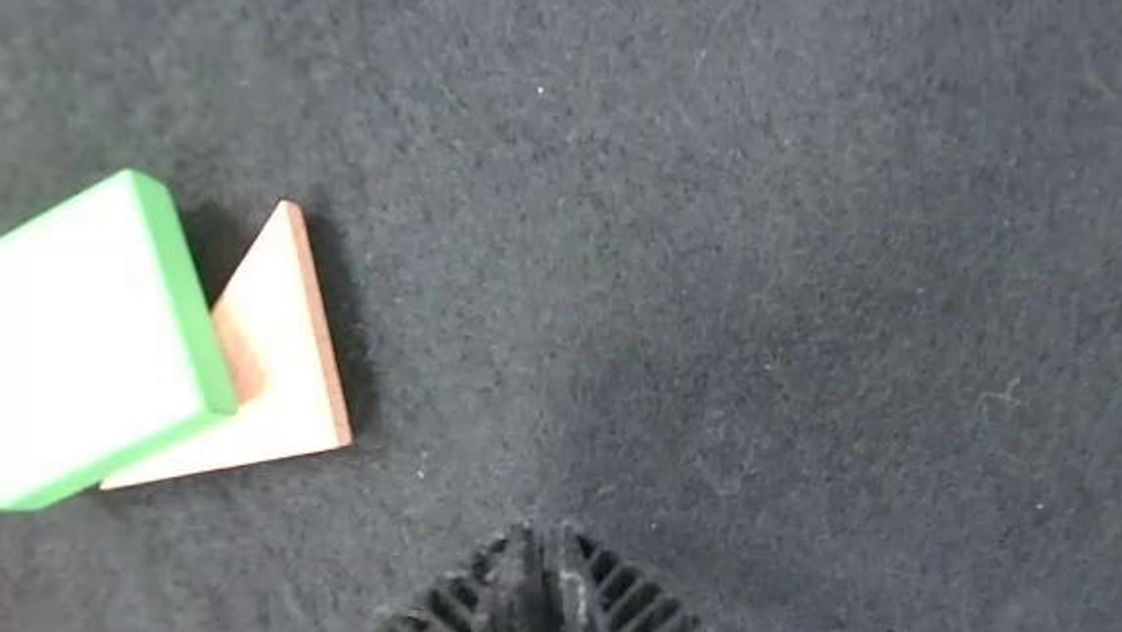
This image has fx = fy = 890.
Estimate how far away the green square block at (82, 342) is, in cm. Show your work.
Real size ≈ 3.5 cm
Opposite edges: (41, 217), (123, 466)
Size in pixels = √((123 - 41)² + (466 - 217)²) = 262 px
Depth = focal length · real size / size in pixels = 890 · 3.5 / 262 = 11.9 cm
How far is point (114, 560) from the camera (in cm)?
13.4
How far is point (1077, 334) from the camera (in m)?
0.129
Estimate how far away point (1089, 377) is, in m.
0.129
